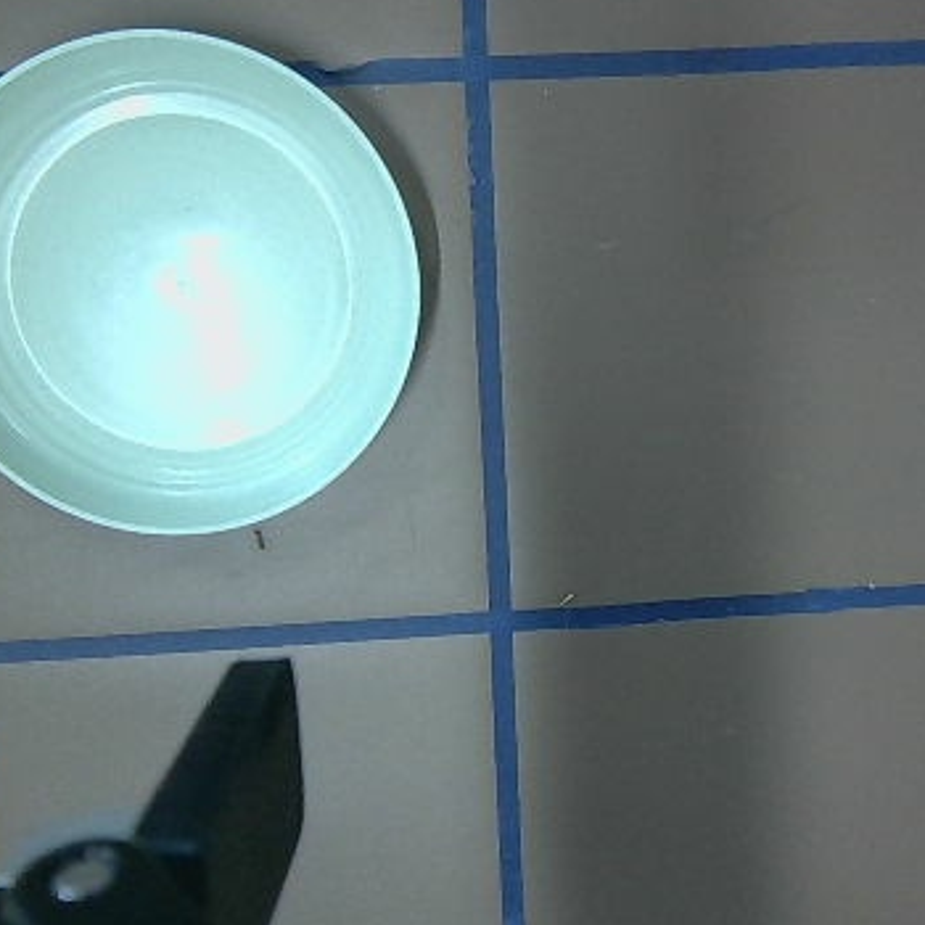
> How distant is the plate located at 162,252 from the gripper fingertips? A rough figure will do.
Around 39 cm, I'd say.
